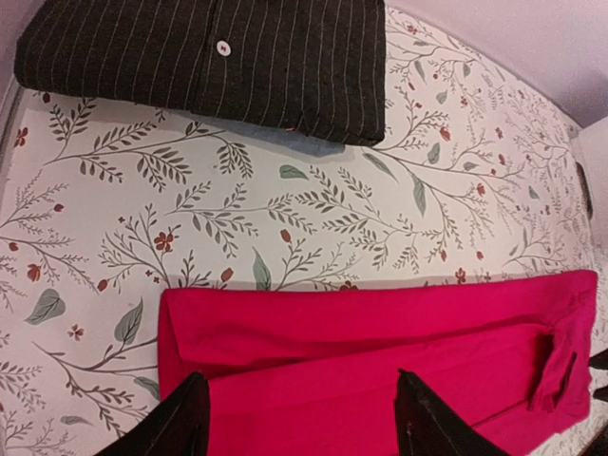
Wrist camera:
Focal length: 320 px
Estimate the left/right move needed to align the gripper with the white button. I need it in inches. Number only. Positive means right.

-2.1

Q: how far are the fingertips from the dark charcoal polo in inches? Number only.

7.8

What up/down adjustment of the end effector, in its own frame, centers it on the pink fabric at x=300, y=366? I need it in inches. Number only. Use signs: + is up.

-3.2

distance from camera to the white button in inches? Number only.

7.3

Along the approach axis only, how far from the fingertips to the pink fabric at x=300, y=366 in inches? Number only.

3.0

